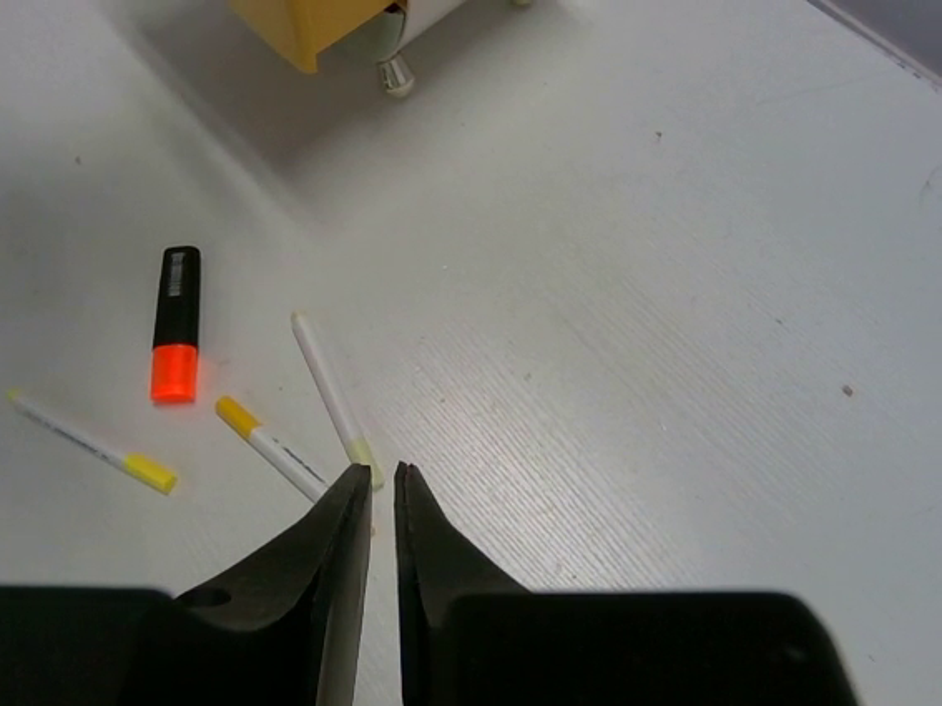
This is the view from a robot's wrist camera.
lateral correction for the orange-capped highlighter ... left 0.14 m
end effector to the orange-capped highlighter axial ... 0.20 m
